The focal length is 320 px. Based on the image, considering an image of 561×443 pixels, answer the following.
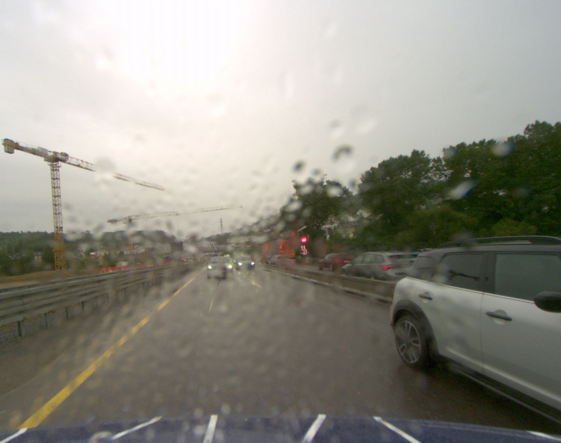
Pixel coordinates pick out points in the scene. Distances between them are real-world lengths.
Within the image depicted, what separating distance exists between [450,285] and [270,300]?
23.7 feet

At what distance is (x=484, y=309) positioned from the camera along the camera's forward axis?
3365 millimetres

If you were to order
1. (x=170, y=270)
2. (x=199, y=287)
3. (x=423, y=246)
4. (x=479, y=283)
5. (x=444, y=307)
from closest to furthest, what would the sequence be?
1. (x=479, y=283)
2. (x=444, y=307)
3. (x=199, y=287)
4. (x=170, y=270)
5. (x=423, y=246)

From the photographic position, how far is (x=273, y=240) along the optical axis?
51279mm

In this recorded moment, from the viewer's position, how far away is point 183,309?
9.34m

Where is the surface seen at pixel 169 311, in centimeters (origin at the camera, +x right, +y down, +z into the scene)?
(-342, 274, 900)

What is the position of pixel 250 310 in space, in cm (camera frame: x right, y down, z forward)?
(-97, 263, 917)

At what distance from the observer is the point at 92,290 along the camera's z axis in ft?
29.0

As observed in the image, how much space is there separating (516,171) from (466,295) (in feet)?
269

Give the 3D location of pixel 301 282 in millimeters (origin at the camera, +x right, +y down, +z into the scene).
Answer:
(979, 3477, 18167)

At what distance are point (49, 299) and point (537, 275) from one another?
8642 mm

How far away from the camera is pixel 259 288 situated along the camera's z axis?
14.8 meters

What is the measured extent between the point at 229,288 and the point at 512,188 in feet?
245

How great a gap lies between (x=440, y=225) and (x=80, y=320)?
7222cm

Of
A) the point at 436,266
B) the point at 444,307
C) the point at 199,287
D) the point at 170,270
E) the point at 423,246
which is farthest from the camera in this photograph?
the point at 423,246

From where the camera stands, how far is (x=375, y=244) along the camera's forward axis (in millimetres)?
82608

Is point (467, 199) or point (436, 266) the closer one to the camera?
point (436, 266)

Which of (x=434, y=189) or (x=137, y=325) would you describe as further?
(x=434, y=189)

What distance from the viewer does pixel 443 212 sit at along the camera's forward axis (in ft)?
234

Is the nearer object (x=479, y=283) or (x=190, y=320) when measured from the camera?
(x=479, y=283)

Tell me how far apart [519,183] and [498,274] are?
79605 millimetres

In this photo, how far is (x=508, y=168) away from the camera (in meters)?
75.7

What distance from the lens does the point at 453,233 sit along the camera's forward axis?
6933 centimetres
